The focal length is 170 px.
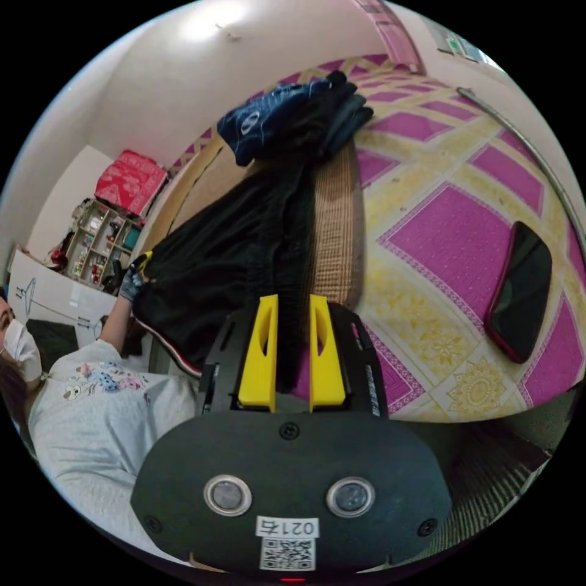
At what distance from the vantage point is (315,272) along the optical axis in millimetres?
265

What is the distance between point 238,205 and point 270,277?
0.841 feet

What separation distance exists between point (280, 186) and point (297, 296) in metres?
0.265

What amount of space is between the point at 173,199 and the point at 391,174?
5.433 feet

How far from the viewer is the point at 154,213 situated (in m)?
1.707

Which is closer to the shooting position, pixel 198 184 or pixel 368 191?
pixel 368 191

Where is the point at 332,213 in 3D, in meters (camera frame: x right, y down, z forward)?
(0.067, -0.146, 0.279)

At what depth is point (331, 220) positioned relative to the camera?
27.7 centimetres

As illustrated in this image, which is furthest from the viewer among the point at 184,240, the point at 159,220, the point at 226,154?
the point at 159,220

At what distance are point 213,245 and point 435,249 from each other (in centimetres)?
45.2

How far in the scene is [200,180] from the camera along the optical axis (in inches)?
32.92

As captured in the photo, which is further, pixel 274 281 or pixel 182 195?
pixel 182 195

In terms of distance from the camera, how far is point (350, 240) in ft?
0.813

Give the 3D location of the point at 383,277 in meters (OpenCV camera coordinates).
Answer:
(0.119, -0.027, 0.215)

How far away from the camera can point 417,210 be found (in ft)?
0.684

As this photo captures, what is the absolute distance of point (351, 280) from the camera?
9.13 inches

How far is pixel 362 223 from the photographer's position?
0.818ft

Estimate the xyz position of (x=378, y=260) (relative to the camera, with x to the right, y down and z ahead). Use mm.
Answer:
(118, -52, 224)

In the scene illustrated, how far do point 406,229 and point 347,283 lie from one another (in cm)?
12.4

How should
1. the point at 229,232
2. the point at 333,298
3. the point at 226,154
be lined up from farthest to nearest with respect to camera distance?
the point at 226,154
the point at 229,232
the point at 333,298

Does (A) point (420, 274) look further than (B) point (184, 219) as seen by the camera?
No

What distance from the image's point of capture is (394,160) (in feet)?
0.819

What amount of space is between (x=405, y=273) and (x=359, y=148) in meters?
0.340
